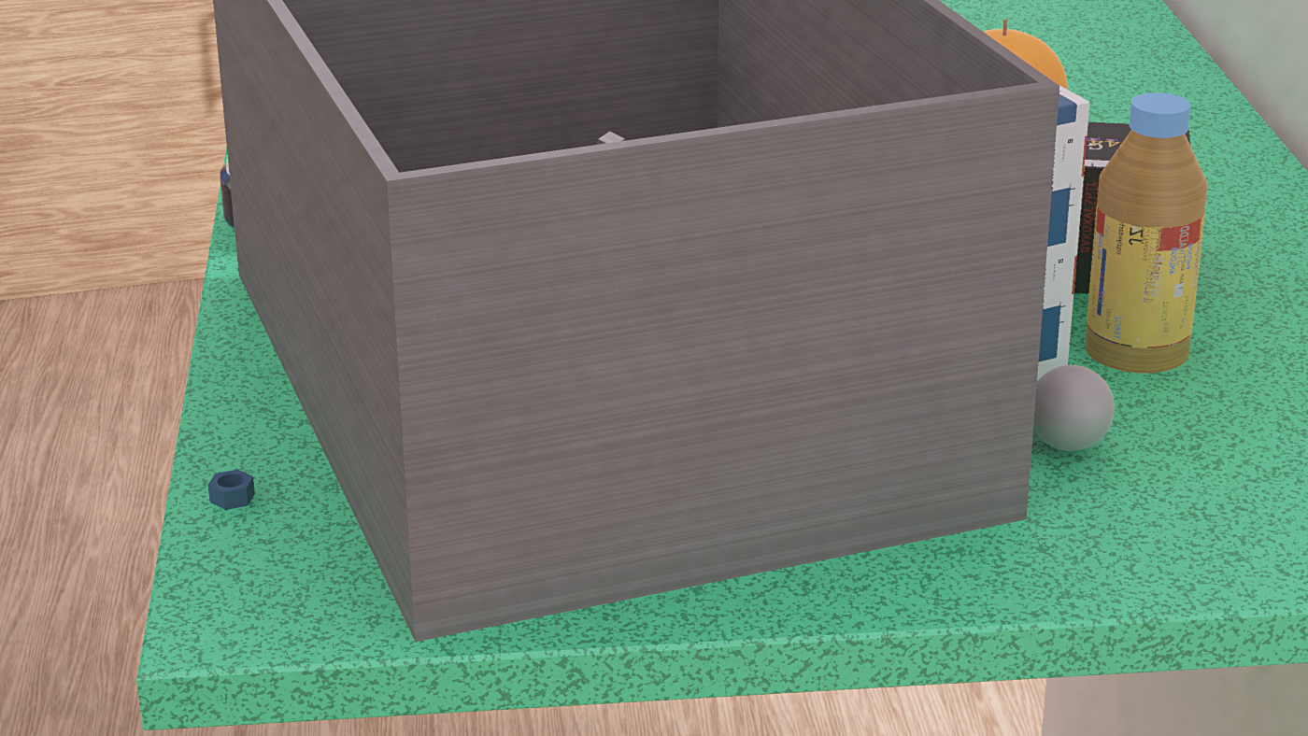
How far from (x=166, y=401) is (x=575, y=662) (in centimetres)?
215.0

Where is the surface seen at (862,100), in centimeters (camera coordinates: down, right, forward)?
(-13.7, 10.7, 124.0)

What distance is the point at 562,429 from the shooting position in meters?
1.041

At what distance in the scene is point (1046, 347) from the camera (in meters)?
1.257

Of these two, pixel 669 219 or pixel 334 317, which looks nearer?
pixel 669 219

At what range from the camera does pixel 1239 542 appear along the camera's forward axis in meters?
1.134

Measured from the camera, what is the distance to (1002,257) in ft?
3.545

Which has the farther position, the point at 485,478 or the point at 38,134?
the point at 38,134

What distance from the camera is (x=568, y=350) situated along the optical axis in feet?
3.363

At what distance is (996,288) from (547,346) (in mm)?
211

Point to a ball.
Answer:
(1073,408)

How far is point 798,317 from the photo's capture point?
1057 mm

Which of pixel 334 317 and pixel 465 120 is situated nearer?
pixel 334 317

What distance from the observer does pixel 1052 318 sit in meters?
1.250

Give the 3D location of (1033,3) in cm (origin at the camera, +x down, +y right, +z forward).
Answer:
(-27.3, 28.4, 181.1)

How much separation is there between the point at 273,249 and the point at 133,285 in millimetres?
2227

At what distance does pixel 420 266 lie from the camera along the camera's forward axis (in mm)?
984

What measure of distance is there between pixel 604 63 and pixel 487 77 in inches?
2.81
